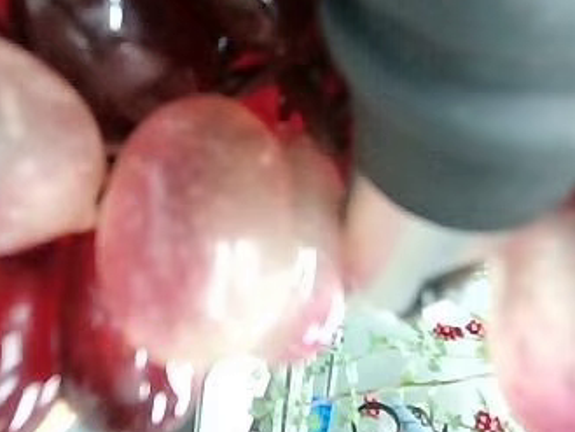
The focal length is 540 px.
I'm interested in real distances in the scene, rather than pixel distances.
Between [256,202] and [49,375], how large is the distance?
0.04 m

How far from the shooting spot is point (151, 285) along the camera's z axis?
0.07 m

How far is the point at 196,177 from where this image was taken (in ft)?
0.24

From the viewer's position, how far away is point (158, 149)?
0.07 m

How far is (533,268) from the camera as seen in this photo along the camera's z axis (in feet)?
0.24

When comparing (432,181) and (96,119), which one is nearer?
(432,181)

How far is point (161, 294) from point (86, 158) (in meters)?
0.02

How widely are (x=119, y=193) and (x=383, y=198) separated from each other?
1.40 inches

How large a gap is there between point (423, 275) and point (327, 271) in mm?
15

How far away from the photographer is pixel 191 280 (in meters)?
0.07

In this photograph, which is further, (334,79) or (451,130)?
(334,79)

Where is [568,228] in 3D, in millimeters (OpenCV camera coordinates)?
(34, 1, 71)

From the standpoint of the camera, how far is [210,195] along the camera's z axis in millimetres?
73

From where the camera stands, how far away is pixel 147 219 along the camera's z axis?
73 mm

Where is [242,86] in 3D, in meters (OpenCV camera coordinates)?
(-0.008, -0.021, 0.088)

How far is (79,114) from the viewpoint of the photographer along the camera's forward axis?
0.238 feet

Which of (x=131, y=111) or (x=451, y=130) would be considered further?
(x=131, y=111)

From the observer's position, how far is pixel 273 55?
0.09 m

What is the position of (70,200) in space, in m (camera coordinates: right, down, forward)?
(-0.030, -0.002, 0.073)

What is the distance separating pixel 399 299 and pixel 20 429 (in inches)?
2.39

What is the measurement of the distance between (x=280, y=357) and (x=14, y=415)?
41 mm
